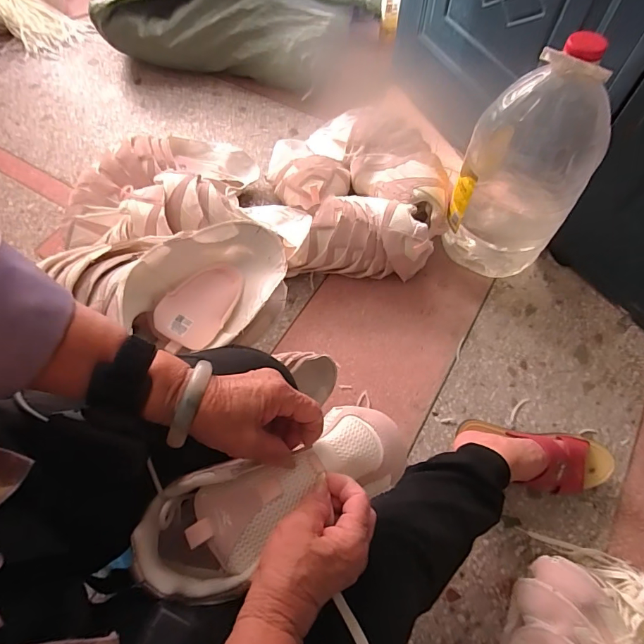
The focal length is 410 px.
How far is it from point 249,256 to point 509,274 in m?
0.54

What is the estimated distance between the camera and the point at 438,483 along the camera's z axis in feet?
1.64

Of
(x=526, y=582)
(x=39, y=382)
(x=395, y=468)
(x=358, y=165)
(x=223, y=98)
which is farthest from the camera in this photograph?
(x=223, y=98)

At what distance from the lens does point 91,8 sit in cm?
106.9

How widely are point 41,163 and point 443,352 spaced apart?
3.478ft

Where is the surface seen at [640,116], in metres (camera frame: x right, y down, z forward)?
(0.459, -0.296, 0.592)

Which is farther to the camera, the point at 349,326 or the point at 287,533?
the point at 349,326

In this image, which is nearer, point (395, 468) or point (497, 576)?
point (395, 468)

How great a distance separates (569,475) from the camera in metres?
0.62

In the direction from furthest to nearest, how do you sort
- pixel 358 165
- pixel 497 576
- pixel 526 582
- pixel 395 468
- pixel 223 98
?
1. pixel 223 98
2. pixel 358 165
3. pixel 497 576
4. pixel 526 582
5. pixel 395 468

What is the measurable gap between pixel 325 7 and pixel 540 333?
38.75 inches

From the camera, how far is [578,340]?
78.0 centimetres

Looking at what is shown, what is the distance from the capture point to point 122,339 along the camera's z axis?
0.28 meters

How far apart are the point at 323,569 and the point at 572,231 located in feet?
2.60

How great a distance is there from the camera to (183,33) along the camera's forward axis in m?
1.06

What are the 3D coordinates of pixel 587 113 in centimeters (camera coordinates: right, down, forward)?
(37.7, -29.6, 58.2)

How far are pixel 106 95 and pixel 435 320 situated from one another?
1100 mm

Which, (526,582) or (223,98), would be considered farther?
(223,98)

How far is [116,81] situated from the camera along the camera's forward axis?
1170mm

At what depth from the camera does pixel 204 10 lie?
3.418 feet

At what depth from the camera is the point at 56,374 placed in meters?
0.26

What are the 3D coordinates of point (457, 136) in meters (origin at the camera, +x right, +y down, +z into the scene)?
(0.336, -0.459, 1.014)

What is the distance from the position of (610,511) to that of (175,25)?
1396 mm
